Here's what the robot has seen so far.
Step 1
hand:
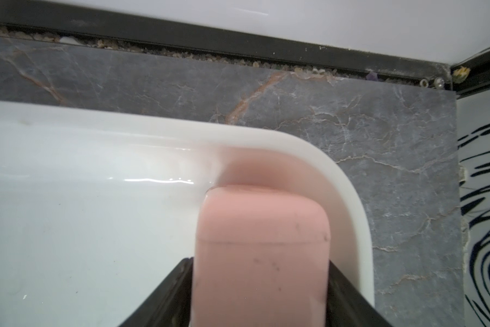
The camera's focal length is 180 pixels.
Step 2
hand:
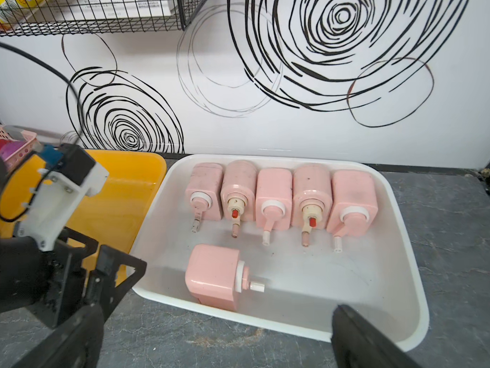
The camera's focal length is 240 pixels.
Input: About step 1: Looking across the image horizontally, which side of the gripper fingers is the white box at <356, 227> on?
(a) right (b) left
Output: (a)
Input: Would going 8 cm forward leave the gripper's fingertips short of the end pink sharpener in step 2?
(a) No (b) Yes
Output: (b)
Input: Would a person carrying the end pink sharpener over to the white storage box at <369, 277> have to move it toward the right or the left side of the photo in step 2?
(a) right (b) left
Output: (a)
